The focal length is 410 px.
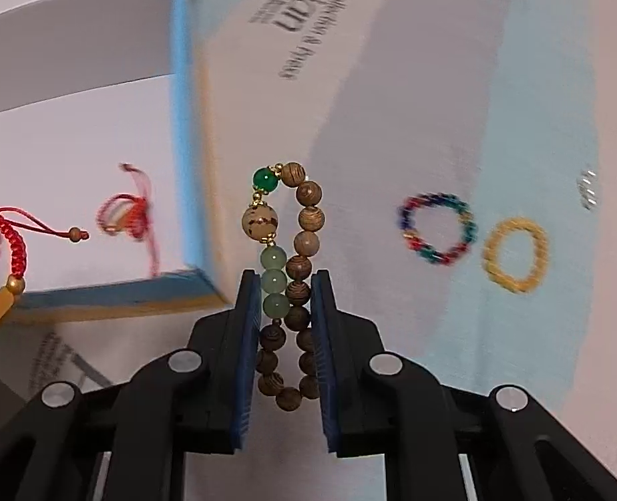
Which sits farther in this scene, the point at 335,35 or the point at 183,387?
the point at 335,35

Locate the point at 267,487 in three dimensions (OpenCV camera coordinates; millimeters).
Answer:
(-27, 178, 269)

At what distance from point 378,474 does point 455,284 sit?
0.521ft

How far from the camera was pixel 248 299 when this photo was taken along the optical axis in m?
0.106

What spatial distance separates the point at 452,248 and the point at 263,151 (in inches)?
6.94

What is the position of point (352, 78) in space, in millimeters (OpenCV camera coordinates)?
(44, -162, 367)

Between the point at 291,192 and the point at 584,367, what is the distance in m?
0.304

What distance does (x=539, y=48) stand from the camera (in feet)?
1.338

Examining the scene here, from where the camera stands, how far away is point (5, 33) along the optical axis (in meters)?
0.242

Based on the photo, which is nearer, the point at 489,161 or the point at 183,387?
the point at 183,387

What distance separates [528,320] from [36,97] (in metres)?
0.505

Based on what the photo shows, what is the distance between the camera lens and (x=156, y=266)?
0.300m

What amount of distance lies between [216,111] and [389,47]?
194 mm

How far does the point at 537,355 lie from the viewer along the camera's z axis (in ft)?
0.985

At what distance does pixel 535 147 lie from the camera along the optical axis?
14.12 inches

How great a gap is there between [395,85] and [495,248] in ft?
0.591

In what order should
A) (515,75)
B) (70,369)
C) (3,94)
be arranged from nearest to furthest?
(70,369), (3,94), (515,75)

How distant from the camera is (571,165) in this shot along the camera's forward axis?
35.6 cm

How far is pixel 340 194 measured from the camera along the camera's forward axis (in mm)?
330

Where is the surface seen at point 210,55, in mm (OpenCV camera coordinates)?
(-96, -190, 364)

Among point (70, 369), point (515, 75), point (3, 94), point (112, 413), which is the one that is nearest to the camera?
point (112, 413)

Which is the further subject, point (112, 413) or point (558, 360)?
point (558, 360)

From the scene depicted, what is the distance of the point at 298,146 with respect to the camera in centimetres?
34.0
